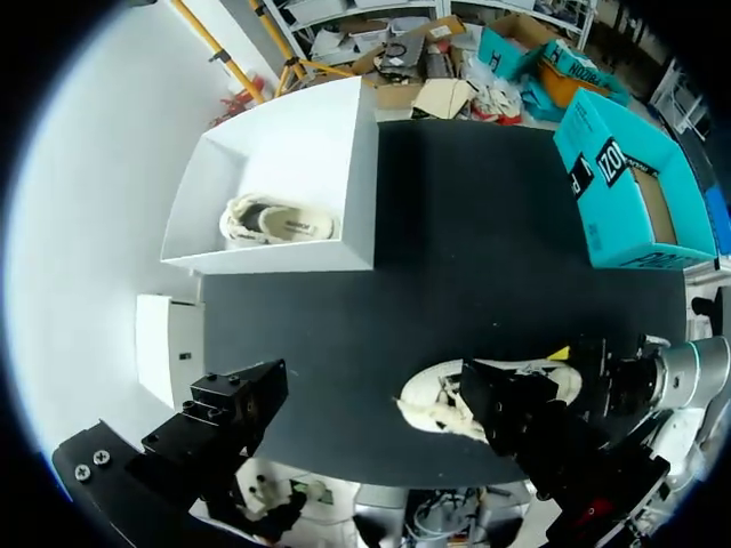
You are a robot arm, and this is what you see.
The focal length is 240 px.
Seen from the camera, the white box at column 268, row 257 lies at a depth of 29.8 cm.
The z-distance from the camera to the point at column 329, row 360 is 36.0 cm.
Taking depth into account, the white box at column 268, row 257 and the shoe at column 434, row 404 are 28.2 cm apart.
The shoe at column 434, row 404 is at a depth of 26.0 cm.
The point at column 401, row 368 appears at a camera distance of 33.5 cm.
